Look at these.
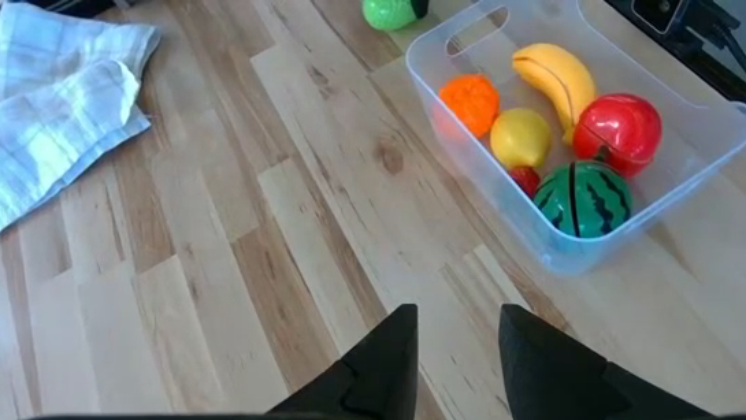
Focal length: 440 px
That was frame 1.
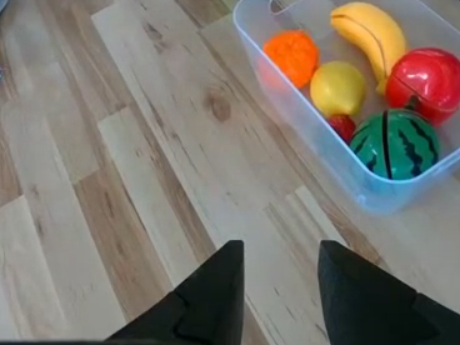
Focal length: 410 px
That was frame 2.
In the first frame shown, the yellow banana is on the right.
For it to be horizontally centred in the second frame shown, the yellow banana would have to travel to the left.
